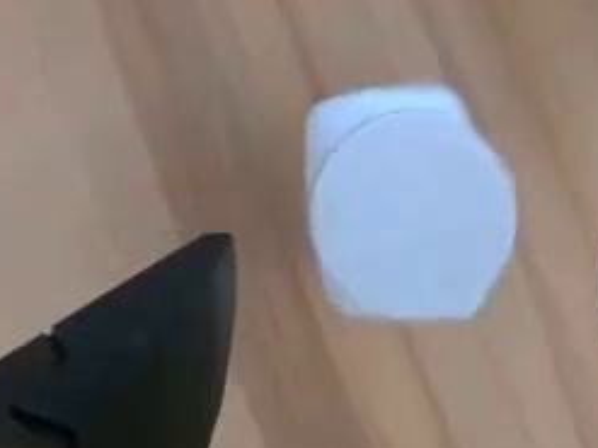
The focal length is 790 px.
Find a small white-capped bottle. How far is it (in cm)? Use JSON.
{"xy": [410, 202], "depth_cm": 14.6}
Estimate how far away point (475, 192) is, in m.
0.147
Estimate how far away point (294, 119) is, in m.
0.228
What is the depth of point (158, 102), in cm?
22.4
